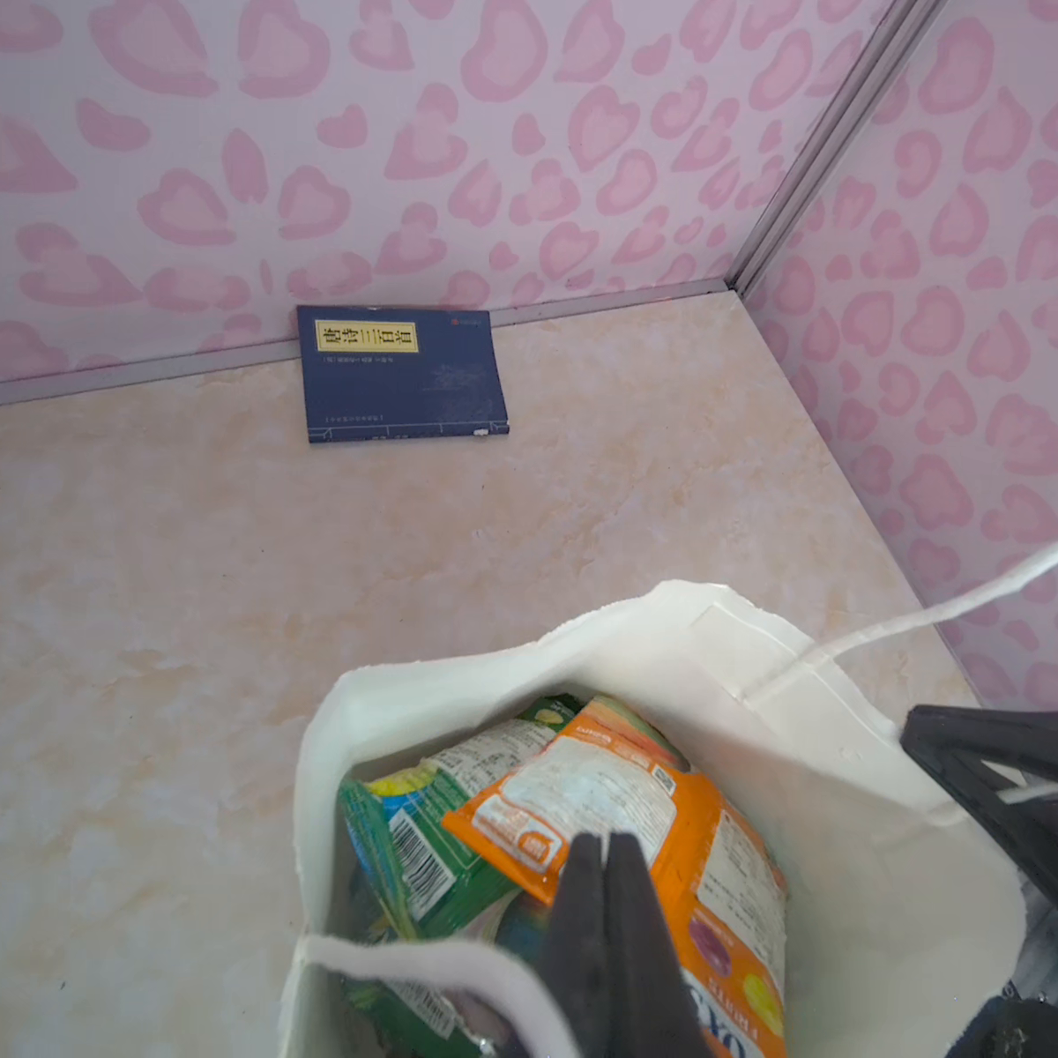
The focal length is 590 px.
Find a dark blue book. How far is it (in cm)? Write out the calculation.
Pixel: (402, 368)
Opposite edges: (303, 374), (495, 365)
Apparent size = √((495 − 303)² + (374 − 365)²) = 192 px
Actual size ≈ 17.9 cm
Distance = focal length × actual size ÷ apparent size = 590 × 17.9 ÷ 192 = 55.0 cm
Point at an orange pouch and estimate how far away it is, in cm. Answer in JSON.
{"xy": [607, 780], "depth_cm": 20.7}
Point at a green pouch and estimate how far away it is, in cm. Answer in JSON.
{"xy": [431, 879], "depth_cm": 16.9}
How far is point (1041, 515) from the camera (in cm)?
62.5
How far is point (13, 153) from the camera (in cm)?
37.2
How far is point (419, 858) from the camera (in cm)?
17.1
